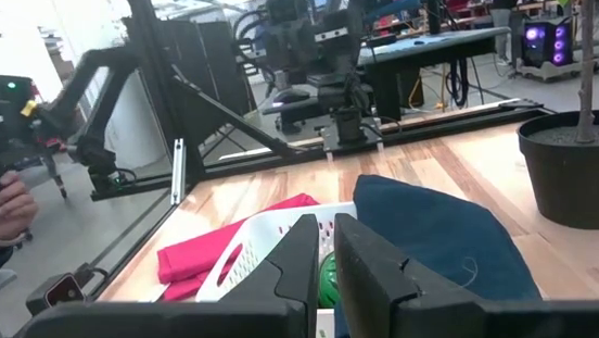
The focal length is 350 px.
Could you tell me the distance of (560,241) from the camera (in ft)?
1.172

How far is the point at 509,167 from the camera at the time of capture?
0.533 m

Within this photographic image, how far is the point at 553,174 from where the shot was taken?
37.0 centimetres

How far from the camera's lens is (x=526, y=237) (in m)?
0.375

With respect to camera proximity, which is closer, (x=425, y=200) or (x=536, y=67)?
(x=425, y=200)

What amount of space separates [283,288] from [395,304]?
0.019m

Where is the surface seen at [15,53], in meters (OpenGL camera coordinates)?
(-2.562, 1.037, -3.077)

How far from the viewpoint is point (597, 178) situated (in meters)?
0.345

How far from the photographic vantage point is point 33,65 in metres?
3.141

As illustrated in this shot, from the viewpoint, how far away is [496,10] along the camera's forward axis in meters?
3.780

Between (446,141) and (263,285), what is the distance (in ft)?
2.300

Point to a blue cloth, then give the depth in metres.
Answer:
[433, 239], 0.279 metres

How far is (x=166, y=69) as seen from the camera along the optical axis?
2.353 ft

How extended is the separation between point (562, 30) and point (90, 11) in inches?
179.24

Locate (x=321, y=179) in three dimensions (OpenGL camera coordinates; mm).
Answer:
(41, -20, -655)

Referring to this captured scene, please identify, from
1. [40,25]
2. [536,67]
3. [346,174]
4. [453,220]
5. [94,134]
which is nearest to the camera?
[453,220]

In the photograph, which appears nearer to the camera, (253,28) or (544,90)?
(253,28)

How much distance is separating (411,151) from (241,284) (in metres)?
0.665
